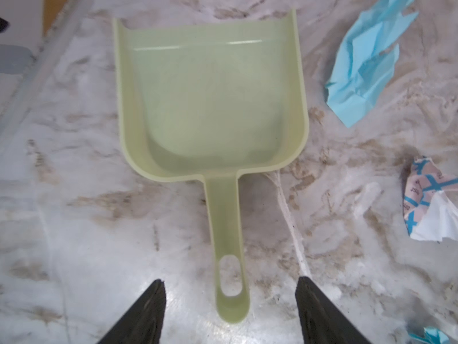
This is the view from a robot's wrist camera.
up or down in the picture so the gripper points at the printed white scrap at [435, 209]
1: up
2: down
1
How far sideways, vertically and forward or back is the pale green dustpan at [212, 103] from the tool tip?
1: left: 0.012 meters / up: 0.071 meters / forward: 0.094 meters
2: left: 0.012 meters / down: 0.071 meters / forward: 0.094 meters
1
Work out how far the printed white scrap at [435, 209] is from the camera's viewpoint.
1: 0.212 meters
2: 0.137 meters
3: 0.327 meters
2
